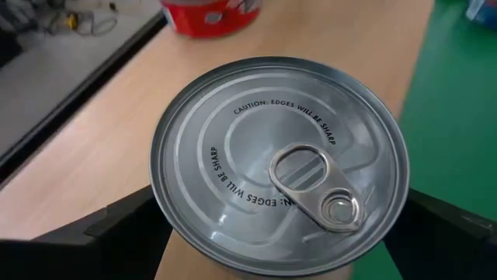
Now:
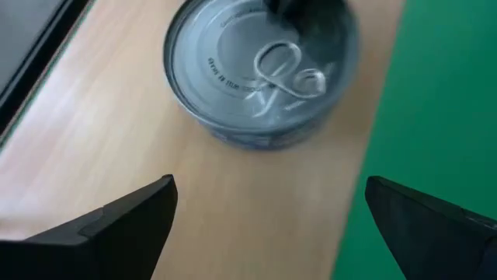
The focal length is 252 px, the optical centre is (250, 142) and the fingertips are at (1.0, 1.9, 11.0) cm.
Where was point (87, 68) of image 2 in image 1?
[104, 123]
